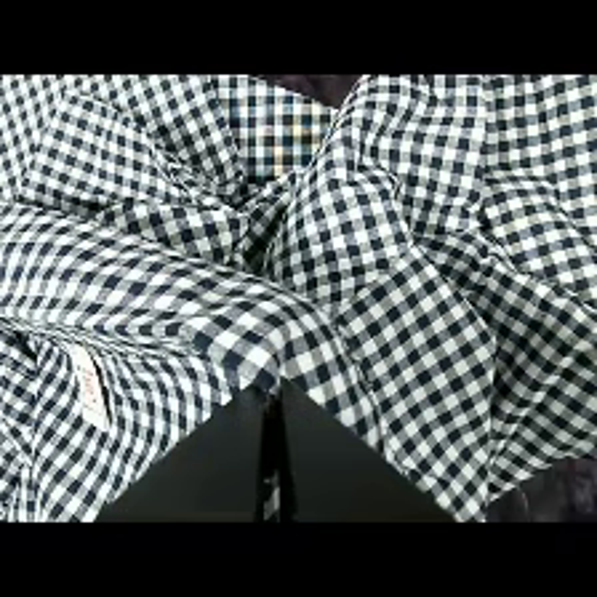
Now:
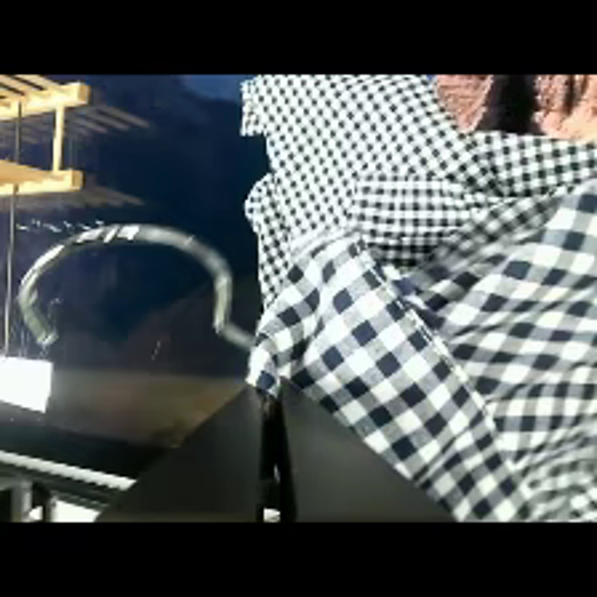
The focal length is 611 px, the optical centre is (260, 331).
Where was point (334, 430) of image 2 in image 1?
on the gripper
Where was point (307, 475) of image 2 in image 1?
on the gripper
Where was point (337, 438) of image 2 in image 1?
on the gripper
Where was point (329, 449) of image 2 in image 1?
on the gripper
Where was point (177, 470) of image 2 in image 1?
on the gripper
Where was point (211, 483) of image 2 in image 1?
on the gripper
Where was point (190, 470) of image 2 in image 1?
on the gripper
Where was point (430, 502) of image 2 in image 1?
on the gripper
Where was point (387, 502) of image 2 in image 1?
on the gripper
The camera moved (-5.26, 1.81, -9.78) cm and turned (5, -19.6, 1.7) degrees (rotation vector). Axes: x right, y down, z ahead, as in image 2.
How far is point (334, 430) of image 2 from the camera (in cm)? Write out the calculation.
Same point in image 1: it moves with the camera, so can't triangulate
Estimated depth ≈ 11.7 cm
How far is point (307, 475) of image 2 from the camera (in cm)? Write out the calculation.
Same point in image 1: it moves with the camera, so can't triangulate
Estimated depth ≈ 9.9 cm
